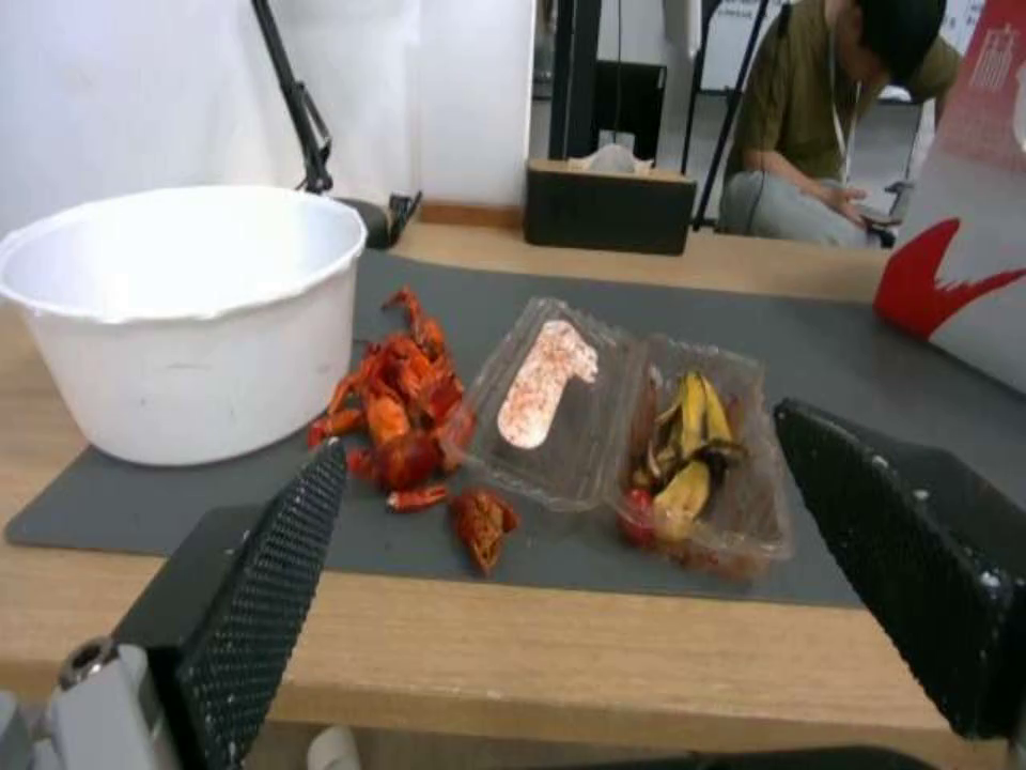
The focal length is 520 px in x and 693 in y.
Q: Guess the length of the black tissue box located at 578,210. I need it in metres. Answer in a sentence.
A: The longest visible dimension of the black tissue box located at 578,210 is 0.224 metres.
